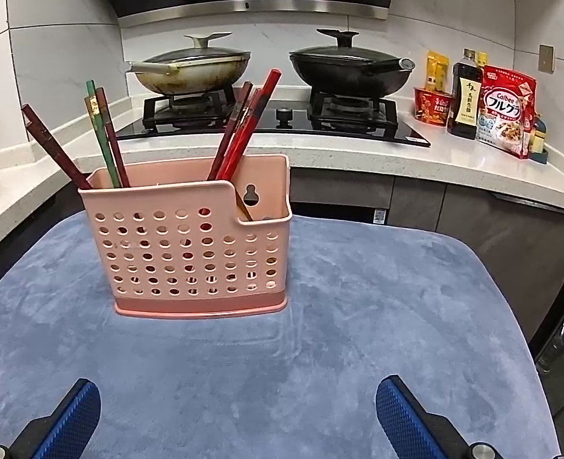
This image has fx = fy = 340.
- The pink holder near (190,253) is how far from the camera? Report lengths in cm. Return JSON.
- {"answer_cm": 30.0}
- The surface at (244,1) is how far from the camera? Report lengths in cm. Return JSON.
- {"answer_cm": 92.8}
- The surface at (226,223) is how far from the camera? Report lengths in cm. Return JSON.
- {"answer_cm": 28.7}
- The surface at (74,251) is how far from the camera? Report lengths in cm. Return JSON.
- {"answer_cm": 43.0}
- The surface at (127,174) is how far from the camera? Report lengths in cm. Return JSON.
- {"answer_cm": 30.9}
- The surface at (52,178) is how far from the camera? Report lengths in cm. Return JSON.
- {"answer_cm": 57.0}
